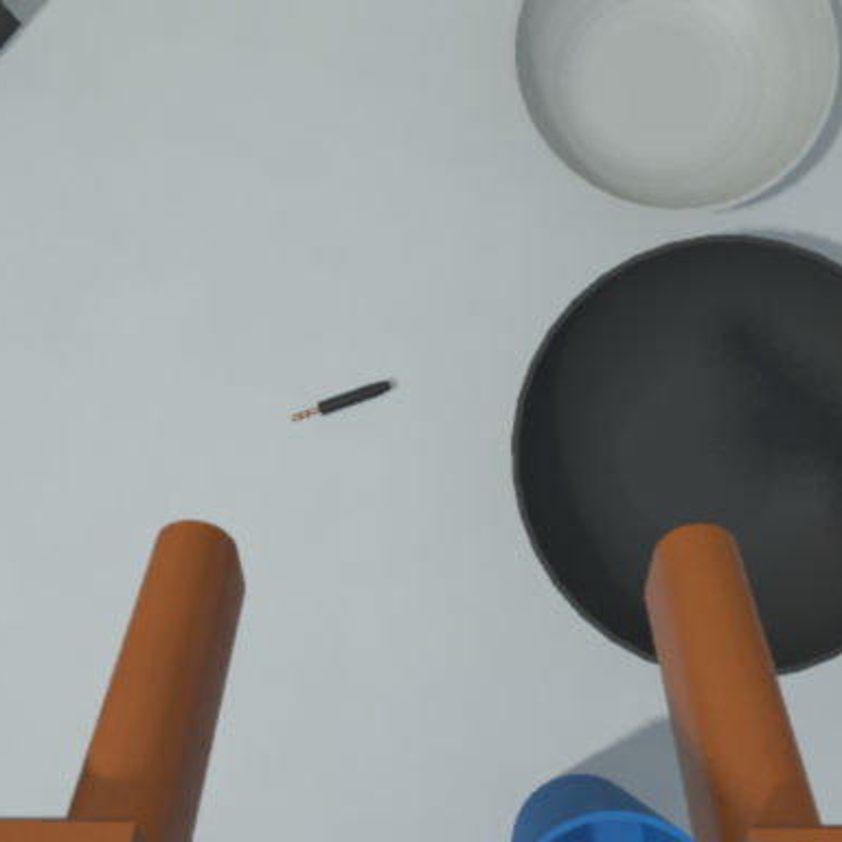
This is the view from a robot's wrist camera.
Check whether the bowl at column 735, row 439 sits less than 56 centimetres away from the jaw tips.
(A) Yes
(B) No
(A) Yes
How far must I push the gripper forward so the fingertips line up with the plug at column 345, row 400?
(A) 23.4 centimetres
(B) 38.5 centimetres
(A) 23.4 centimetres
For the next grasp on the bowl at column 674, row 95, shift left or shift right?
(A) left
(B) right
(B) right
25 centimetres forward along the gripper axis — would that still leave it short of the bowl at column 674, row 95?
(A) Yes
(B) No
(A) Yes
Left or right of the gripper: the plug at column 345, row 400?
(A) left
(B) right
(A) left
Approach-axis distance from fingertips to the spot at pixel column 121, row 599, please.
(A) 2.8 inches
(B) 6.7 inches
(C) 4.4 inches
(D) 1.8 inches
(B) 6.7 inches
